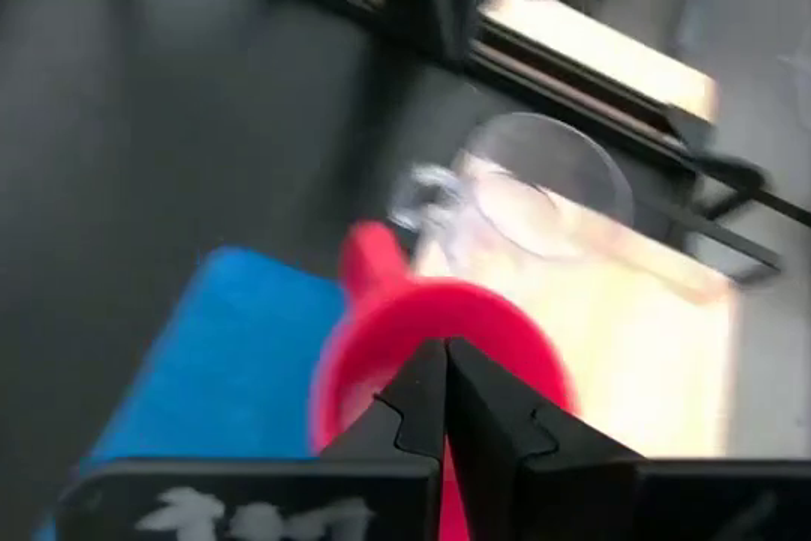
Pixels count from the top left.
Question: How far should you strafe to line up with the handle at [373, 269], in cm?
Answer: left: 1.9 cm

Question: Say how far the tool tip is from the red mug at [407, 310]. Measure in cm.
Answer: 6.6 cm

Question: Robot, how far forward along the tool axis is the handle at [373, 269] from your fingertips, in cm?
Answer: 7.5 cm

